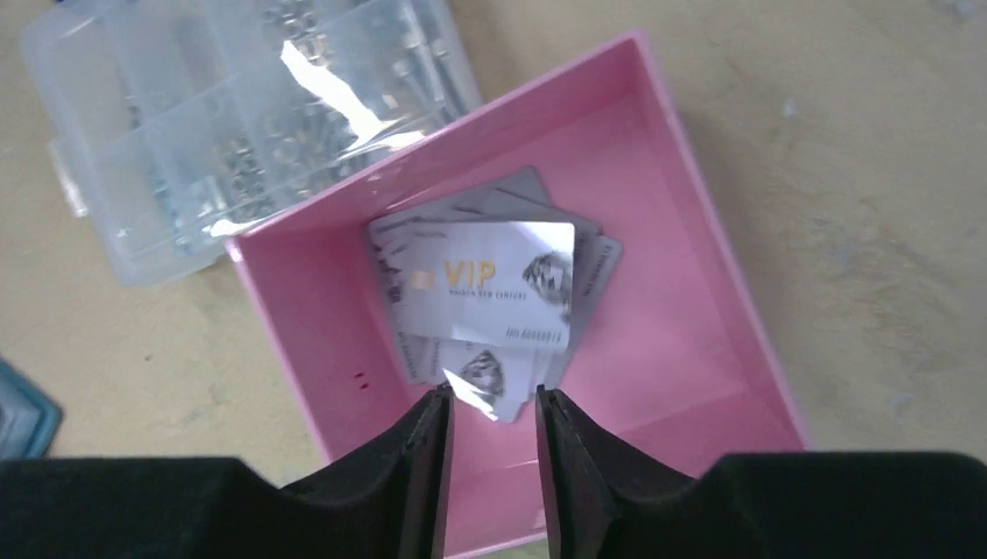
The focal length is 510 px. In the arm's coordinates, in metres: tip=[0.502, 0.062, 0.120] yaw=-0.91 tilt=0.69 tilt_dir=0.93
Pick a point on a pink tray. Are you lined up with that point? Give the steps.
Pink tray: pixel (710, 221)
Where the gripper would land if lowered vertically: (538, 346)
Gap right in the image ≈ 0.064 m
Gap up in the image ≈ 0.054 m
Image right, in the arm's axes = (cos(yaw), sin(yaw)) = (cos(-0.91), sin(-0.91)) = (0.614, -0.790)
Image up, in the arm's axes = (-sin(yaw), cos(yaw)) = (0.790, 0.614)
Move = gap right * image right + gap up * image up = 0.064 * (0.614, -0.790) + 0.054 * (0.790, 0.614) = (0.082, -0.017) m
Target = tip + move = (0.502, 0.062) + (0.082, -0.017) = (0.584, 0.045) m
Length of the move = sqrt(0.082^2 + (-0.017)^2) = 0.084 m
Lined up (within 0.02 m)? 0.084 >= 0.02, so no
